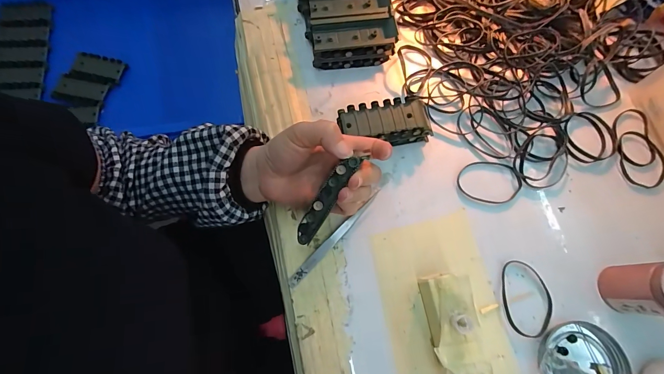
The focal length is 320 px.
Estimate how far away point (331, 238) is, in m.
0.320
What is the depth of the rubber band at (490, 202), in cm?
34.6
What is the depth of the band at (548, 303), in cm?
31.1
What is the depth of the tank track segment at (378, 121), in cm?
35.1
